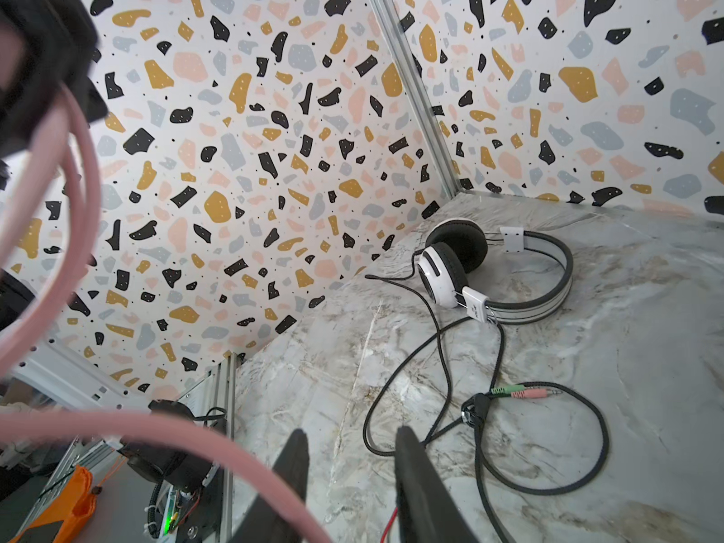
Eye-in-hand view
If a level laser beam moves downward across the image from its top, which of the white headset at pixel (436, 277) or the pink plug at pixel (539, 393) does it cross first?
the white headset
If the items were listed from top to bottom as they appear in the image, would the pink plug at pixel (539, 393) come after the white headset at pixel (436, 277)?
yes
